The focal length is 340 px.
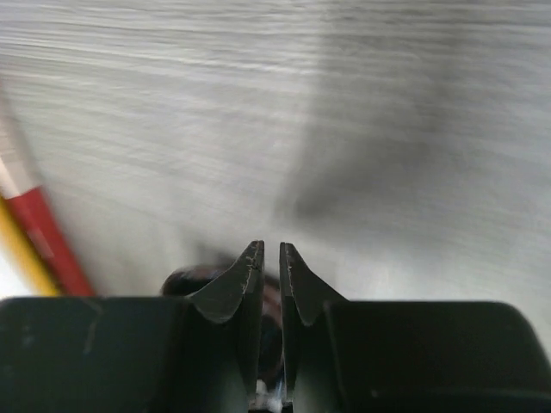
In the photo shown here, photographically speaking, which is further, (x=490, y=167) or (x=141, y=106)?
(x=141, y=106)

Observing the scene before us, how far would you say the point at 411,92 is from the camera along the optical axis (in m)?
0.102

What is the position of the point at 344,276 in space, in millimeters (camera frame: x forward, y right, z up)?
(162, 33, -34)

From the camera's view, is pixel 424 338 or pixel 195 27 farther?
pixel 195 27

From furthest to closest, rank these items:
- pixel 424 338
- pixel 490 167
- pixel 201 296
pixel 490 167 → pixel 201 296 → pixel 424 338

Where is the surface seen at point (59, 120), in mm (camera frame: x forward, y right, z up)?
(206, -134, 53)

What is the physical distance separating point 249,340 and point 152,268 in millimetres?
204

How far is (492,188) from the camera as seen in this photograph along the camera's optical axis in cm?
10.6

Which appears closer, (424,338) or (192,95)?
(424,338)

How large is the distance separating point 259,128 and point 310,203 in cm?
3.9

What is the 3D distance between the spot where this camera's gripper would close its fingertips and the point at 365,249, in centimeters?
4.1

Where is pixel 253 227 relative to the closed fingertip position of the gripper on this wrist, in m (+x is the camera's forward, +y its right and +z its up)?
(0.026, -0.009, 0.007)

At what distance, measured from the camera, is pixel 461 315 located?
3.4 centimetres

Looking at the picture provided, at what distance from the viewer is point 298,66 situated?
115 mm

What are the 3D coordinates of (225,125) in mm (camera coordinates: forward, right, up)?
(145, -22, 35)

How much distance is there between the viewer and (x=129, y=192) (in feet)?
0.705

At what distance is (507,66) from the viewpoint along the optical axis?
0.287ft

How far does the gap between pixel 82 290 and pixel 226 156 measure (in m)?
0.287

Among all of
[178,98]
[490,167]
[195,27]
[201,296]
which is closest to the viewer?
[201,296]

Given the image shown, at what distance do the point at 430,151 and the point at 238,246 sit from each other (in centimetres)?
11.5

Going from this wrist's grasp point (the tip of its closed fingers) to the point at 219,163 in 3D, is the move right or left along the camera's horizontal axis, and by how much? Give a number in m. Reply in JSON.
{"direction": "left", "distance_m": 0.025}

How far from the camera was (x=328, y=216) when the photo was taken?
0.146 m

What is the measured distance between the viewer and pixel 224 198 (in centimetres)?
17.3

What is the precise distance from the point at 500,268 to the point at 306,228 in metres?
0.077

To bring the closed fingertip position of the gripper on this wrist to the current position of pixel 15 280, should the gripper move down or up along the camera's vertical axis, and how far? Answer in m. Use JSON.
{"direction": "down", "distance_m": 0.044}

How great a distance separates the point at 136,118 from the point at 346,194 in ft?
0.370

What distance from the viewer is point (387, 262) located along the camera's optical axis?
0.475ft
